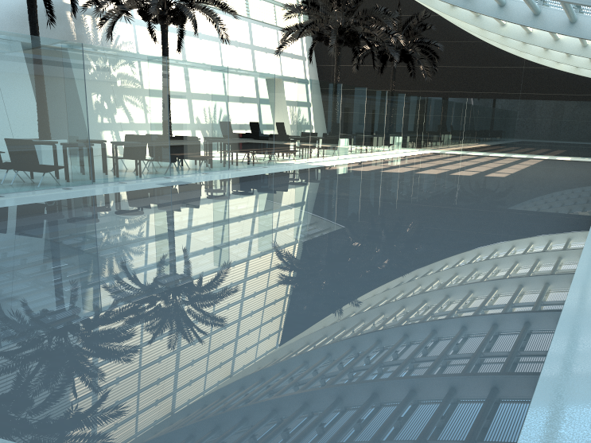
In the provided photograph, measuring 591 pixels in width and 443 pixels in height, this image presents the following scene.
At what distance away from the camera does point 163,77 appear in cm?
1705

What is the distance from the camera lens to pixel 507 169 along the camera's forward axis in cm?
2546

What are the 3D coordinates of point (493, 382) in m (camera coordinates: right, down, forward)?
(1.25, 1.00, 4.24)

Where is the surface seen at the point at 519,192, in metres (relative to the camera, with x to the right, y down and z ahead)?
(5.34, -0.66, 16.98)

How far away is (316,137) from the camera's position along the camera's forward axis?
25.6m

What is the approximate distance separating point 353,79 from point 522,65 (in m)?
9.21

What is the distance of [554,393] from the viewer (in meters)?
4.07

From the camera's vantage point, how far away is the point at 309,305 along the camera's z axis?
6.02m

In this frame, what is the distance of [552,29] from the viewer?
1969 cm

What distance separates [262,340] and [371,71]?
37.6 meters

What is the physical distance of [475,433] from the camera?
3482 mm

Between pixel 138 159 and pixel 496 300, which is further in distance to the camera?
pixel 138 159

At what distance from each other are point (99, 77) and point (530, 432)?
13217mm

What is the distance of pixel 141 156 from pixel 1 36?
425 cm

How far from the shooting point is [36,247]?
8200 mm

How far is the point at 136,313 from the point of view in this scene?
5578mm

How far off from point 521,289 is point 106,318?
3.98 meters

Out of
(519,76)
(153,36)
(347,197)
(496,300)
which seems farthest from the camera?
(519,76)

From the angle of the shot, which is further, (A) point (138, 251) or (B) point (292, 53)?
(B) point (292, 53)

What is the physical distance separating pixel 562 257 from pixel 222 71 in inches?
499

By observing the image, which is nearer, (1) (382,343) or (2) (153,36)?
(1) (382,343)

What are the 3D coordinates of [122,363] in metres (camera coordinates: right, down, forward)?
(-1.12, 0.90, 4.40)

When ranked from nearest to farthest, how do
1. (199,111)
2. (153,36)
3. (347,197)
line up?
1. (347,197)
2. (199,111)
3. (153,36)
